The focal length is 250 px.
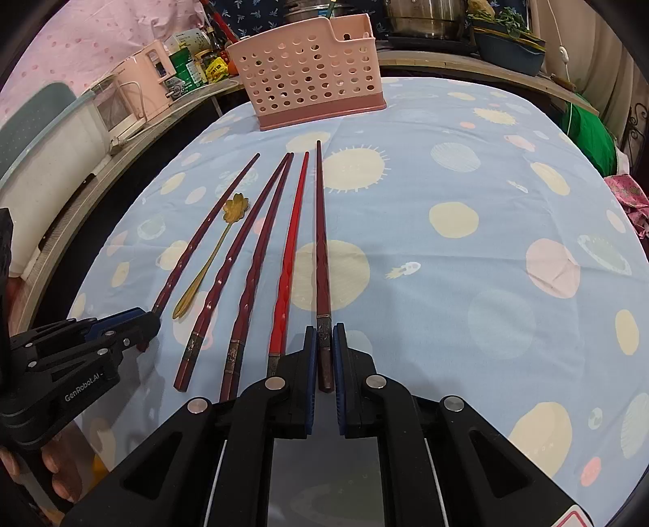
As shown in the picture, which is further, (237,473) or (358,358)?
(358,358)

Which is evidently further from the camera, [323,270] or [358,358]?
[323,270]

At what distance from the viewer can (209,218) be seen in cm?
21.6

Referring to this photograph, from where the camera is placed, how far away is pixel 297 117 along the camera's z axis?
29.9 centimetres

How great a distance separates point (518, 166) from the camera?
0.17 m

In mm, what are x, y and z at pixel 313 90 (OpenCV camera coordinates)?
(-17, -237, 264)

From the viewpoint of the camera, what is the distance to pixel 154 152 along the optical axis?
0.48 m

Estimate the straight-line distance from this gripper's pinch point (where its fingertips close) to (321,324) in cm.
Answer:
1.0

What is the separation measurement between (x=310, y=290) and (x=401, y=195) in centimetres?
9.8

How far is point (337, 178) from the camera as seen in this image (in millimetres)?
202

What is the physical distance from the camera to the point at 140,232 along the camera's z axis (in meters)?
0.24

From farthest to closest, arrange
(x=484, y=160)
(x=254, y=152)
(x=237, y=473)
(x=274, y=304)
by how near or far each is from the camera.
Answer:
1. (x=254, y=152)
2. (x=484, y=160)
3. (x=274, y=304)
4. (x=237, y=473)

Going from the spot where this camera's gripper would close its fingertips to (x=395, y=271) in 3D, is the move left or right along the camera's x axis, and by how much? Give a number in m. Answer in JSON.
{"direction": "right", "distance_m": 0.039}

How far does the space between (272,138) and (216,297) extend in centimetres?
22.8

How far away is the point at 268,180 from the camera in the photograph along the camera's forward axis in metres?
0.23

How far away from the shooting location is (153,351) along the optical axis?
14.7 centimetres

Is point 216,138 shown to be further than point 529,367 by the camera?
Yes

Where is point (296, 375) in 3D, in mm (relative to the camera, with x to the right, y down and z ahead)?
(-10, 36, 81)

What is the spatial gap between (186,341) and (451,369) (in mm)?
160

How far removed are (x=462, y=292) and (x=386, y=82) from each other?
444 mm

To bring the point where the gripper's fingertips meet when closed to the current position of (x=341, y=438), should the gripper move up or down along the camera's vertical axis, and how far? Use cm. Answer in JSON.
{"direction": "down", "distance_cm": 4.0}

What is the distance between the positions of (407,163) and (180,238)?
8.65 inches

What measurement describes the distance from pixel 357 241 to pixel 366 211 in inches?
1.12

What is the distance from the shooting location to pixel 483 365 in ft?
0.33

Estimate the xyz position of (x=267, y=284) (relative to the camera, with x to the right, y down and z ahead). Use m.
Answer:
(-0.037, 0.008, 0.157)

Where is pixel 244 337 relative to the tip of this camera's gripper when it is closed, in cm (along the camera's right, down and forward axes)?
(-4.8, 0.2, 0.8)

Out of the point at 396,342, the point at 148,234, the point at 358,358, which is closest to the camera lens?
the point at 358,358
